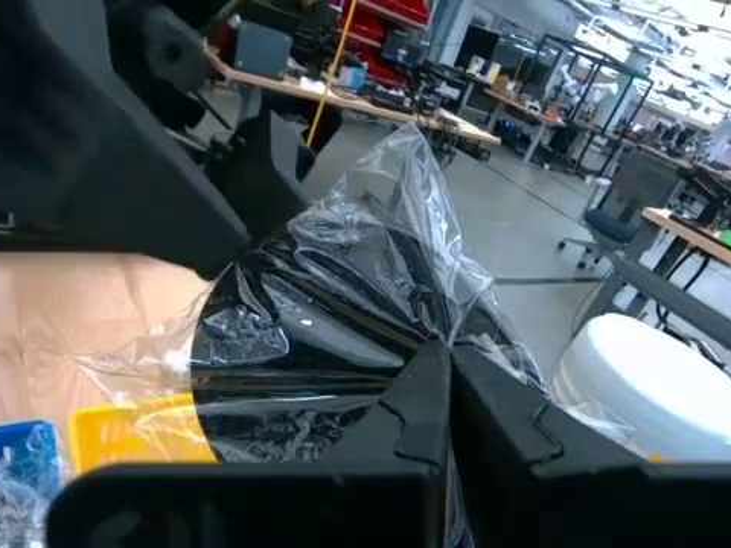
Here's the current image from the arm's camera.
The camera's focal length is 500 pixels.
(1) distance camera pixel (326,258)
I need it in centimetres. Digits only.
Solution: 11.5
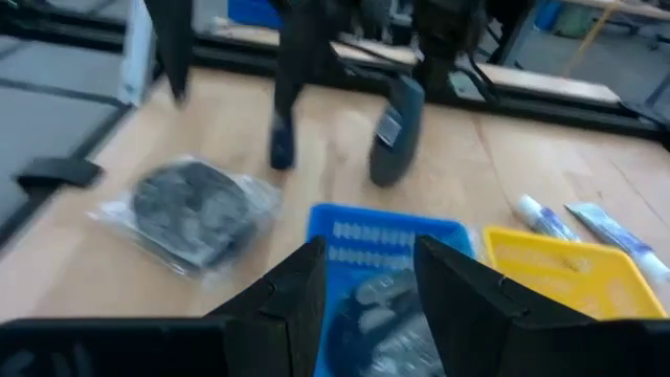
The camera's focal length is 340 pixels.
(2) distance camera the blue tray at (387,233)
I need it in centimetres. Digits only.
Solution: 24.6
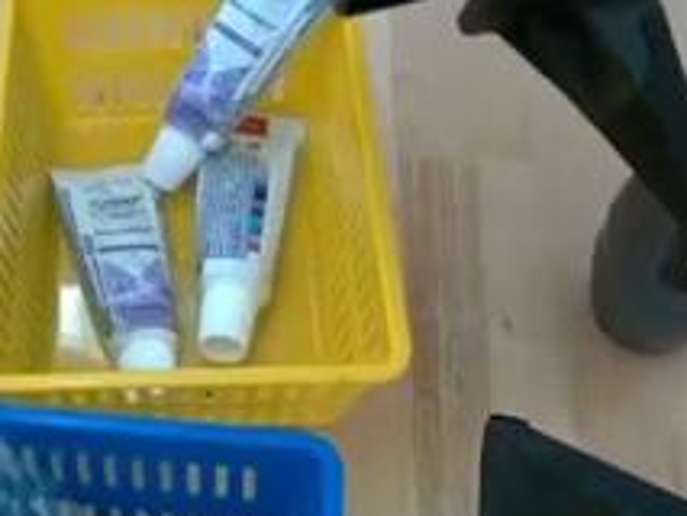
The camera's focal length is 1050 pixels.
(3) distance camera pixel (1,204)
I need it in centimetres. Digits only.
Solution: 28.7
